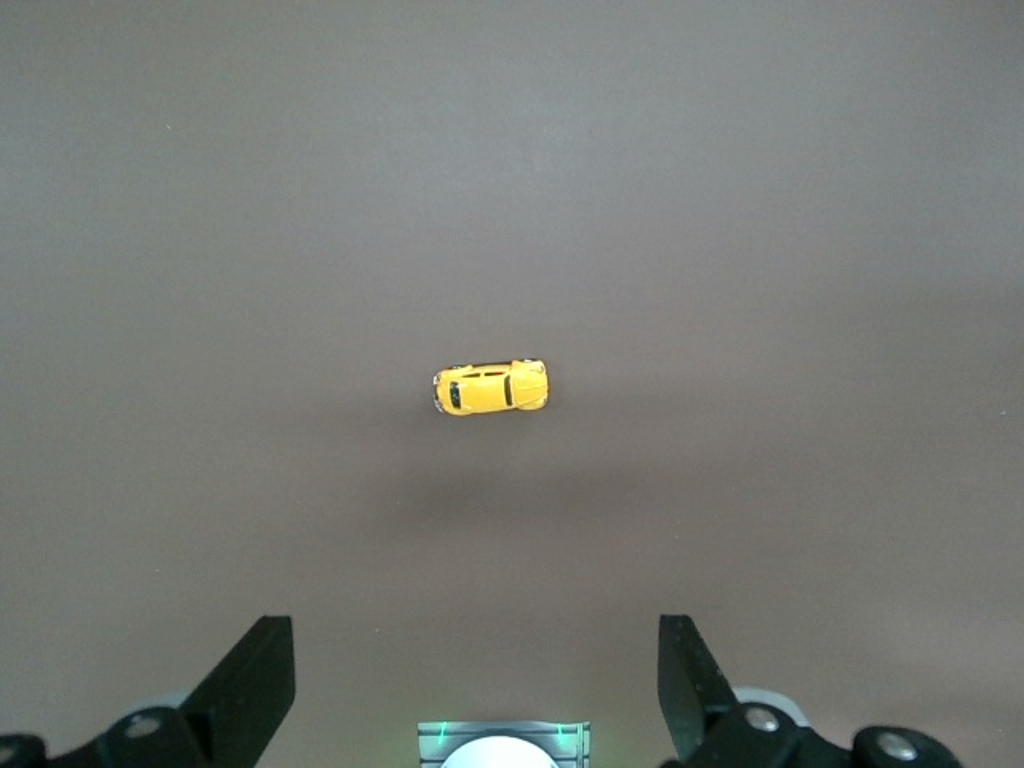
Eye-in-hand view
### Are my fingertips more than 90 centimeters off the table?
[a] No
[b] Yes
a

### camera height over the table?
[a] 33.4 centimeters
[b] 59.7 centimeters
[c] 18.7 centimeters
b

